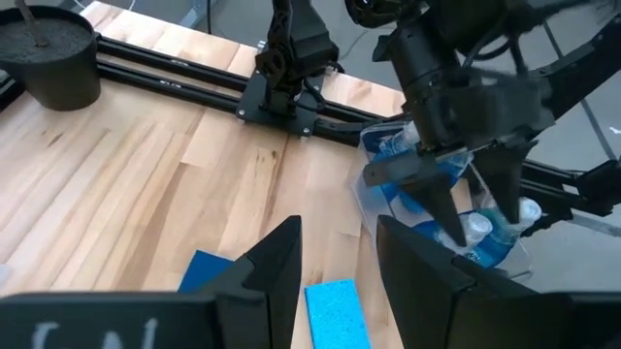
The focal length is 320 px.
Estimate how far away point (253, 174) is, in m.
0.468
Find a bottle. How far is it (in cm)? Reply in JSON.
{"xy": [490, 252], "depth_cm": 36.7}
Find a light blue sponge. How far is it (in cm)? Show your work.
Pixel: (333, 301)
Edge pixels: (310, 321), (362, 313)
Apparent size = sqrt((362 - 310)^2 + (321 - 313)^2) = 53 px
Physical size ≈ 6.4 cm
Depth = focal length * physical size / apparent size = 320 * 6.4 / 53 = 38.6 cm
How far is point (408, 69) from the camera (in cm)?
28.9
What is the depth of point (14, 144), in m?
0.410
